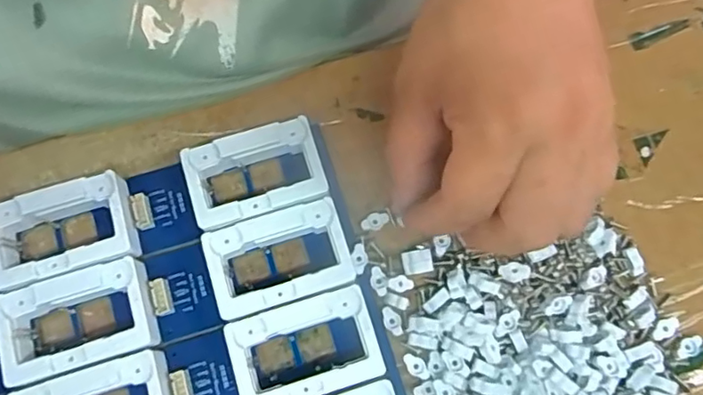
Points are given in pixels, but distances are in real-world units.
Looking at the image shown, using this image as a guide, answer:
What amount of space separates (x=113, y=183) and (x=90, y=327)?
6.7 cm

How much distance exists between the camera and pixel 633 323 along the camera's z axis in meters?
0.254

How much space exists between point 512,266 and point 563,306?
0.091ft

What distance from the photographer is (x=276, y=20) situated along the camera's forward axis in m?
0.269

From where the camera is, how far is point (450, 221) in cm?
22.3

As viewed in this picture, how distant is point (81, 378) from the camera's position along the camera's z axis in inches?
9.26

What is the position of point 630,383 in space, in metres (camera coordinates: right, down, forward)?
(0.120, 0.080, 0.245)

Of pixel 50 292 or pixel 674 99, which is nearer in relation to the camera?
pixel 50 292

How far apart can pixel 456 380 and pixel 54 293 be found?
0.176 metres

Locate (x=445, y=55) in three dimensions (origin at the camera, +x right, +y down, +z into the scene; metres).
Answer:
(0.034, -0.052, 0.209)

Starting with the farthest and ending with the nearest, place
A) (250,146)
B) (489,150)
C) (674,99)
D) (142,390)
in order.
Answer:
(674,99)
(250,146)
(142,390)
(489,150)

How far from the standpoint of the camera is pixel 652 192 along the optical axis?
278 mm

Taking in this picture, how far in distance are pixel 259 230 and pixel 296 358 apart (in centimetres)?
5.9

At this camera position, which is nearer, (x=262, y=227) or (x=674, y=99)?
(x=262, y=227)

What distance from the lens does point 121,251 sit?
0.248 metres

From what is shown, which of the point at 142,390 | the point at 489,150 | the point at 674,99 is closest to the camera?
the point at 489,150

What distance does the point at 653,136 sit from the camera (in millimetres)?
286

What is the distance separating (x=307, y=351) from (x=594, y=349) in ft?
0.411

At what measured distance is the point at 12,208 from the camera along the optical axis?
255 mm

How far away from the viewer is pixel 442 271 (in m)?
0.263

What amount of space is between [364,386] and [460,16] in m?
0.151

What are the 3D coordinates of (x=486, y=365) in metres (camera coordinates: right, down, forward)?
(0.059, 0.073, 0.248)
